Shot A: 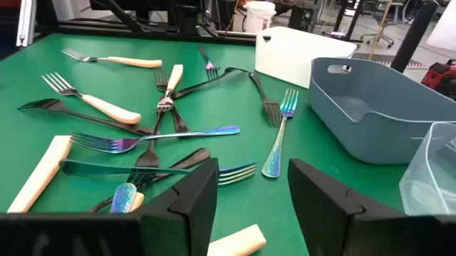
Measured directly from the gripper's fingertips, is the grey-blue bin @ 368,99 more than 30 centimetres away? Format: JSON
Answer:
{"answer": true}
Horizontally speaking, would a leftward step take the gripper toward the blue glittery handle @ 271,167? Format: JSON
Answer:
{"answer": false}
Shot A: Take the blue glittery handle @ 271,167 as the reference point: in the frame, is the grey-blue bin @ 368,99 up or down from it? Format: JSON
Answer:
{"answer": "up"}
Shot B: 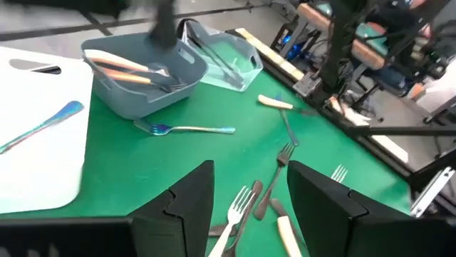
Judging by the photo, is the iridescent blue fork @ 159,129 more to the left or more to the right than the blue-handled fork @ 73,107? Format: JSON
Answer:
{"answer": "right"}
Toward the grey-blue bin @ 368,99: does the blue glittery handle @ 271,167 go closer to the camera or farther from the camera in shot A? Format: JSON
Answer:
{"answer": "farther"}
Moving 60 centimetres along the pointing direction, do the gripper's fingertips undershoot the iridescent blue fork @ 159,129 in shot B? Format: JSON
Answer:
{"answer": false}
